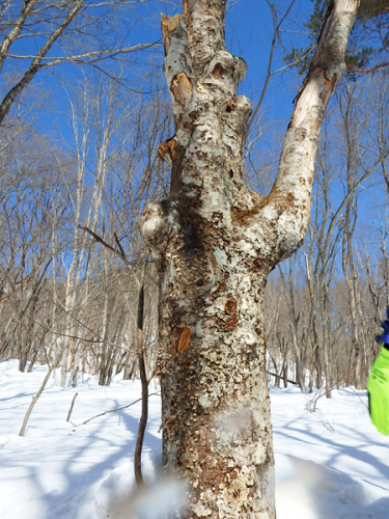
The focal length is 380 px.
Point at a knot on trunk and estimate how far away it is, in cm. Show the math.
Pixel: (158, 225)
Edge pixels: (154, 252), (163, 200)
Apparent span = √((163 − 154)² + (252 − 200)²) = 53 px
Actual span ≈ 15.0 cm
Distance from the camera = focal length × actual span ÷ apparent span = 380 × 15.0 ÷ 53 = 107.5 cm
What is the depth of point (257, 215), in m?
1.092
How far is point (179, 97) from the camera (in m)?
1.167
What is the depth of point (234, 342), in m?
0.953
